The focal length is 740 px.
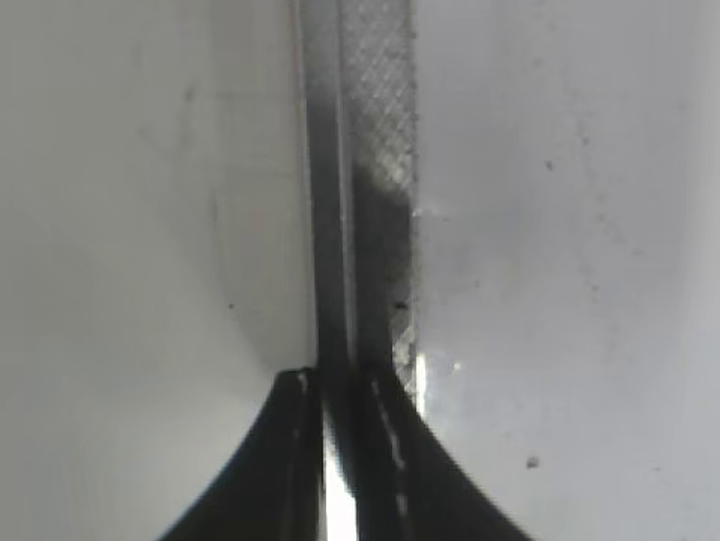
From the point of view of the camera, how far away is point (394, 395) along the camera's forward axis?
10.8cm

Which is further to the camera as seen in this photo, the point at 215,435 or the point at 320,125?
the point at 215,435

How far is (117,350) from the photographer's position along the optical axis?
0.119m

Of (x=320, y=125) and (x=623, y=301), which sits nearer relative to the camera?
(x=320, y=125)

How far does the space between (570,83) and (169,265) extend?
0.220ft

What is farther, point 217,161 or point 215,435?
point 215,435

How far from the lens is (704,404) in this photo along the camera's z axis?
0.132 metres

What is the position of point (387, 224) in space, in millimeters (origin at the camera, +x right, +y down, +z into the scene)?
(4, -7, 108)

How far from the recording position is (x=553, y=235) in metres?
0.119

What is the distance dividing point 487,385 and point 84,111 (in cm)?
7.6

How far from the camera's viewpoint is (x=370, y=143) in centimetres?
10.4

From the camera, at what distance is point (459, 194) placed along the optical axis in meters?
0.111

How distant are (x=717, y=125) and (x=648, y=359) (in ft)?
0.129

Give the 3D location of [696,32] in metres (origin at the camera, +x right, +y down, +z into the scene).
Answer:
(0.049, -0.035, 0.111)

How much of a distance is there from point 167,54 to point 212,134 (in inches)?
0.49

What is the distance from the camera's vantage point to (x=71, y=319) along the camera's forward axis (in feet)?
0.381

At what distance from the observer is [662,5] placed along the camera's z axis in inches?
4.29

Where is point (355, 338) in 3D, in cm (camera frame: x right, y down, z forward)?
(-0.1, 1.0, 11.4)

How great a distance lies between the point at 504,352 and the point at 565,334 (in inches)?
0.43

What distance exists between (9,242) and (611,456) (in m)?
0.106

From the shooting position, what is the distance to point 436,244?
0.111m
